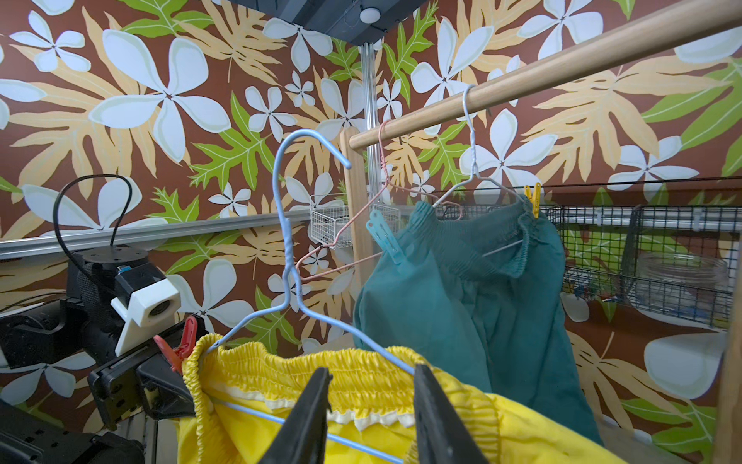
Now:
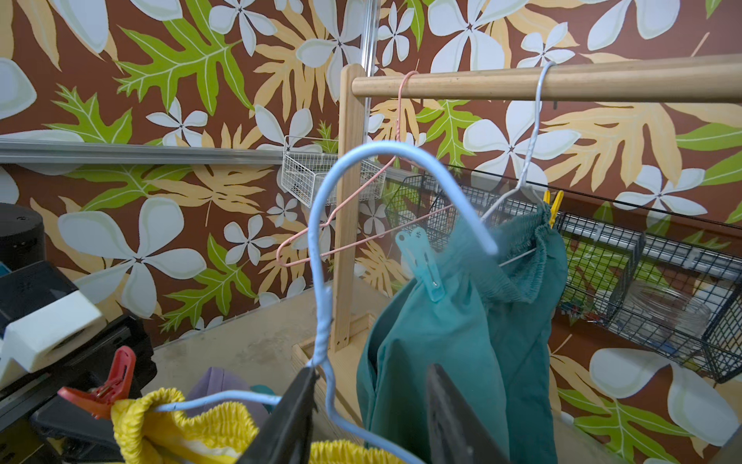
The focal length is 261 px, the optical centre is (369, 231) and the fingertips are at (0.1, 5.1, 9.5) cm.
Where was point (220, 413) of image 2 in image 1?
[247, 349]
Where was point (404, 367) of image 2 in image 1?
[379, 314]
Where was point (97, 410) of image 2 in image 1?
[174, 361]
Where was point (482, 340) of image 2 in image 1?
[437, 289]
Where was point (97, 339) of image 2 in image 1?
[177, 328]
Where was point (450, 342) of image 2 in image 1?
[409, 290]
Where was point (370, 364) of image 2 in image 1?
[356, 322]
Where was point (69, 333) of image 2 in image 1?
[162, 299]
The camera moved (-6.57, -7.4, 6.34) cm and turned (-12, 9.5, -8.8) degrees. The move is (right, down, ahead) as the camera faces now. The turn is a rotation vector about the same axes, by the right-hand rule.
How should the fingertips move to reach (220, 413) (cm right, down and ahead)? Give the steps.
Same point in image 1: (247, 349)
Lens distortion: small
Without the rotation = (247, 349) rotated by (12, -9.5, 8.8) degrees = (186, 273)
Shift in y = 273 - 413 = -140 px
Pixels from centre = 273 - 231 = 42 px
Depth = (focal length * move down - pixels from centre * move ahead) / shift = (261 * (-7.4) - 42 * 6.34) / (-140) = (-1931.4 - 266.28) / (-140) = -2197.68 / (-140) = 15.7 cm
Right of the camera ≈ -9.0 cm
Down from the camera ≈ 10.3 cm
From the fingertips = (right, down, depth) - fingertips = (-9.0, 10.3, 15.7) - (0.1, 5.1, 9.5) = (-9.1, 5.2, 6.2) cm
Would the fingertips close on that exact spot? no
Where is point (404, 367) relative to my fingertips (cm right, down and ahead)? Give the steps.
Same point in image 1: (379, 314)
Lens distortion: small
Without the rotation = (379, 314) rotated by (12, -9.5, 8.8) degrees = (328, 255)
Shift in y = 255 - 367 = -112 px
Pixels from centre = 255 - 231 = 24 px
Depth = (focal length * move down - pixels from centre * move ahead) / shift = (261 * (-7.4) - 24 * 6.34) / (-112) = (-1931.4 - 152.16) / (-112) = -2083.56 / (-112) = 18.6 cm
Right of the camera ≈ 2.5 cm
Down from the camera ≈ 9.1 cm
From the fingertips = (right, down, depth) - fingertips = (2.5, 9.1, 18.6) - (0.1, 5.1, 9.5) = (2.4, 4.0, 9.1) cm
Would the fingertips close on that exact spot? no
